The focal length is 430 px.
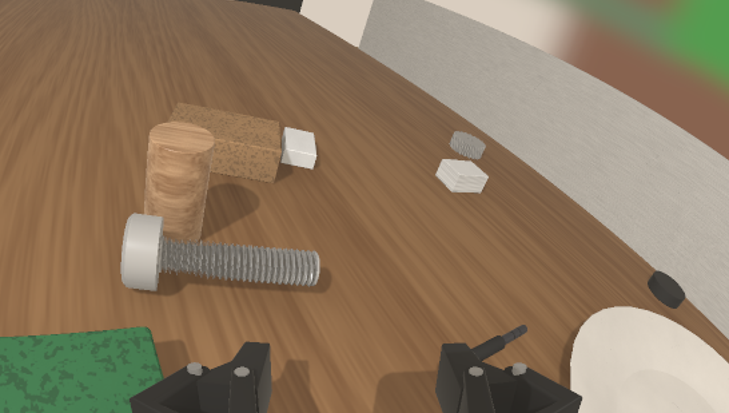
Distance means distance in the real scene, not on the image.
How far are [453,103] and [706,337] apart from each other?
832 millimetres

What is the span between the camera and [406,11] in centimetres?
116.9

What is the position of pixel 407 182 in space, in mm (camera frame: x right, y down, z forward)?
(41, -23, 405)

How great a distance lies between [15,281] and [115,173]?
121 millimetres

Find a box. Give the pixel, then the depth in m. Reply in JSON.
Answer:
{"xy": [236, 141], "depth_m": 0.301}

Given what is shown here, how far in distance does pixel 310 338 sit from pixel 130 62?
42.7 centimetres

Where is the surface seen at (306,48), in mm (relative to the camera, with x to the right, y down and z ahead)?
(-107, -297, 761)

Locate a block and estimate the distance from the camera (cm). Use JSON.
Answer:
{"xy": [298, 149], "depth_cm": 35.7}

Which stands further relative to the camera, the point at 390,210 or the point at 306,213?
the point at 390,210

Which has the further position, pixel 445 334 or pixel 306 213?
pixel 306 213

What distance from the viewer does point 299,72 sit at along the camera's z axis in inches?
23.87

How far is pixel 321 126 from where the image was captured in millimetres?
454

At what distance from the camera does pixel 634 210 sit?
2.244 feet

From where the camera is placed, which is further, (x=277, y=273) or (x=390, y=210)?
(x=390, y=210)

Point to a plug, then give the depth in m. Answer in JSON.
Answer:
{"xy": [498, 342], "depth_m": 0.240}

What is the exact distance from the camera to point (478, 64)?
0.97 m

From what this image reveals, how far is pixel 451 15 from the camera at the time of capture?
40.39 inches

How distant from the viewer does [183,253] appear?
0.642ft

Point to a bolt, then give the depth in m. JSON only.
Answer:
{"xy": [207, 258], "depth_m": 0.200}

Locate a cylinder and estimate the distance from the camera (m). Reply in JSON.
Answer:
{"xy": [178, 178], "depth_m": 0.203}

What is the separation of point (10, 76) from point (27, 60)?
0.06 meters

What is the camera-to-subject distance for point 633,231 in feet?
2.25
